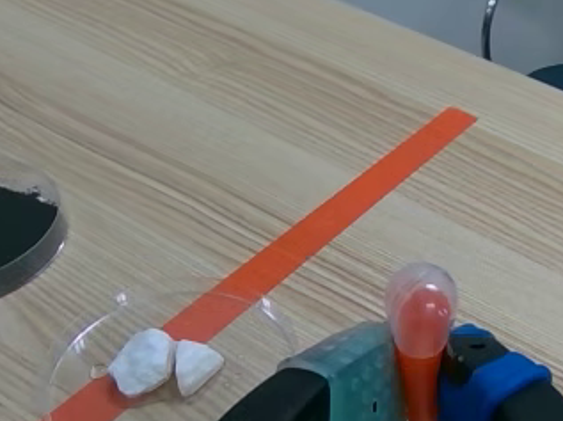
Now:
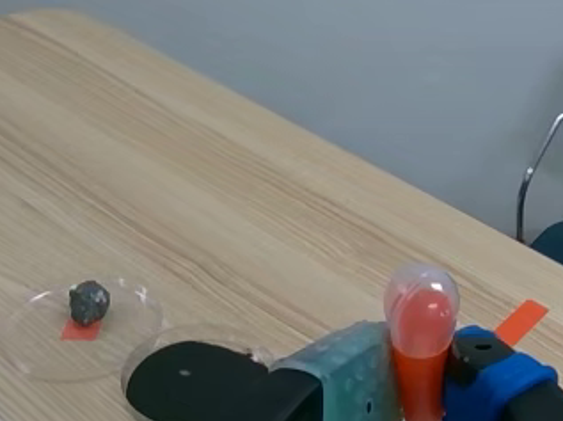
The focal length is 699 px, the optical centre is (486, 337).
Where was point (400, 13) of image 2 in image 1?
out of view
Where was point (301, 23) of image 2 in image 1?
out of view
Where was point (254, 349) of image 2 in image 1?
[42, 184]
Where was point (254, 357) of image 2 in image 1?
[41, 197]
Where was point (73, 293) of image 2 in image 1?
out of view
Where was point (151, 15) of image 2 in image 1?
out of view
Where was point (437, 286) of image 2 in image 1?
moved
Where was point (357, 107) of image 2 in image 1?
out of view
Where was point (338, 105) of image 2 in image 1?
out of view
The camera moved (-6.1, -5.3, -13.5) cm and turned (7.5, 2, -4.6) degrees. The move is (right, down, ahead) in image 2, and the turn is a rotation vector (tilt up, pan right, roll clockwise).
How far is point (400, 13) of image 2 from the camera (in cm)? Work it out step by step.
Same point in image 1: out of view, so can't triangulate
Estimated depth ≈ 102.9 cm
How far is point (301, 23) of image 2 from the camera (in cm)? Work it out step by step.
Same point in image 1: out of view, so can't triangulate
Estimated depth ≈ 102.6 cm
